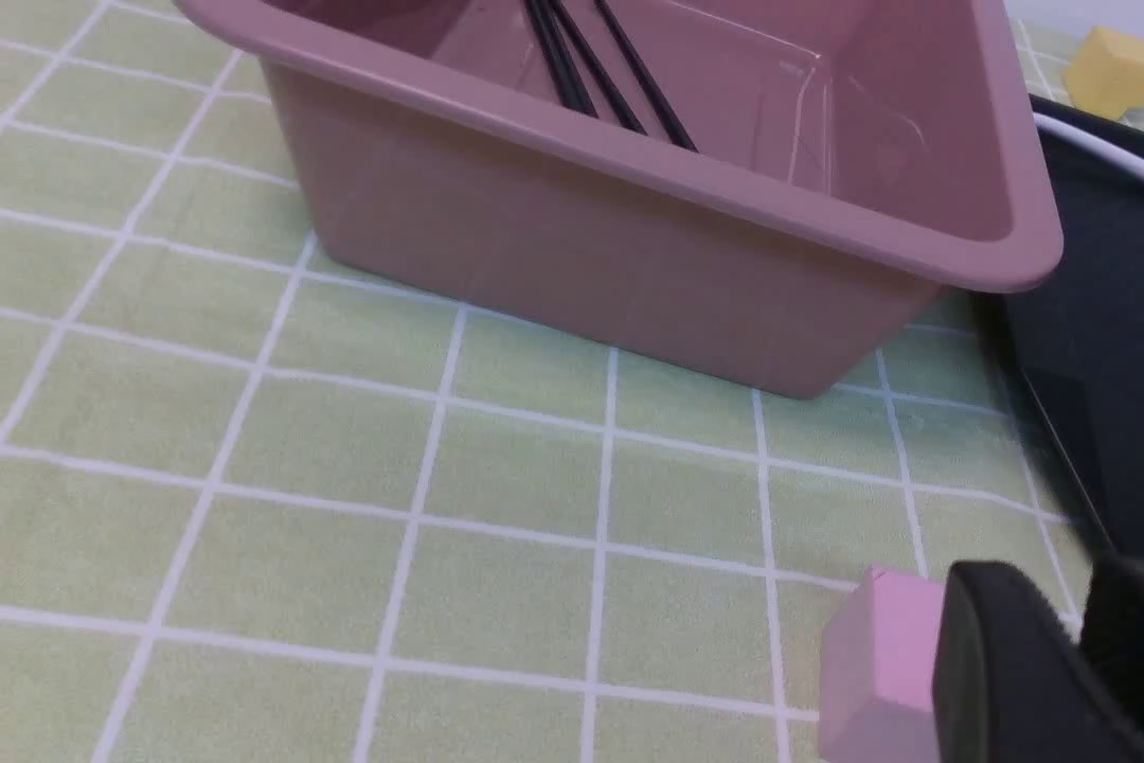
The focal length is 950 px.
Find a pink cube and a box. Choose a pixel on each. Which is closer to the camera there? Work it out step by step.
Pink cube: pixel (873, 668), depth ≈ 22.4 cm
Box: pixel (637, 253), depth ≈ 26.5 cm
Comparison: 22.4 < 26.5
Answer: pink cube
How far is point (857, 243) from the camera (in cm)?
23.0
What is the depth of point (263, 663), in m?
0.216
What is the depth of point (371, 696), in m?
0.218
